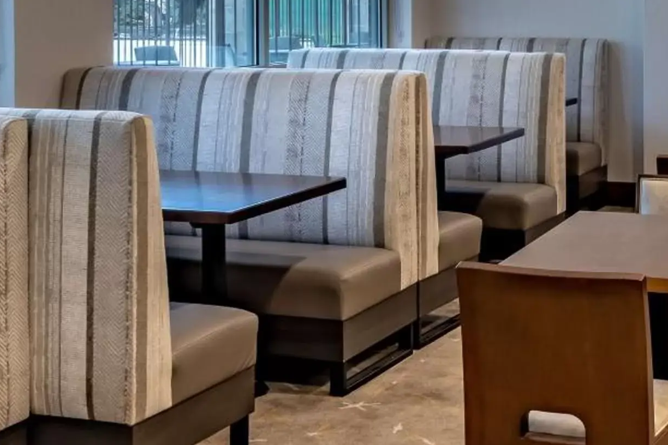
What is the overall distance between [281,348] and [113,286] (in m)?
1.48

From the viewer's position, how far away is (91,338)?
3635 mm

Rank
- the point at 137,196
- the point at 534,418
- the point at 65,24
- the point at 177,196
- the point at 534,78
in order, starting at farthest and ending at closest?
the point at 534,78, the point at 65,24, the point at 177,196, the point at 137,196, the point at 534,418

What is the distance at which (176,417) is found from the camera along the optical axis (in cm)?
386

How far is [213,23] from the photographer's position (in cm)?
733

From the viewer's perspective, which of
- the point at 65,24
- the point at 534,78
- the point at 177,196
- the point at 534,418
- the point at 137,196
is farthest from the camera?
the point at 534,78

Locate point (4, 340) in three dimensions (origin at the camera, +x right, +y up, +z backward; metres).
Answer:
(-0.84, -0.30, -3.55)

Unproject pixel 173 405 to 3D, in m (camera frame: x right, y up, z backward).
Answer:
(-0.44, -0.50, -3.82)

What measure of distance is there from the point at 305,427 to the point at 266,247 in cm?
85

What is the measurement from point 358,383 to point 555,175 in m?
2.49

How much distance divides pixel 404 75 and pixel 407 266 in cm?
73

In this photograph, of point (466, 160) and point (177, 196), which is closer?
point (177, 196)

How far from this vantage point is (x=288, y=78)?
5406 millimetres

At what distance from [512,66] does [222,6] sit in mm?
1593

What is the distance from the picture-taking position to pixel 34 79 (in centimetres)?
590

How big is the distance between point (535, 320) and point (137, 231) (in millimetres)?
1193

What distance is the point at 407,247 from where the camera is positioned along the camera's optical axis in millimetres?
5316

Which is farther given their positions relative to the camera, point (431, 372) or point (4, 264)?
point (431, 372)

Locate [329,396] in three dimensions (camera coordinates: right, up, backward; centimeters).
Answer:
(-2, -61, -493)

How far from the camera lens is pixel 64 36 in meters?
6.04

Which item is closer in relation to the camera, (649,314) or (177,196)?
(649,314)

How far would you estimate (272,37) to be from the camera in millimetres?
7935

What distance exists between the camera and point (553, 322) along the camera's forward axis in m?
2.82
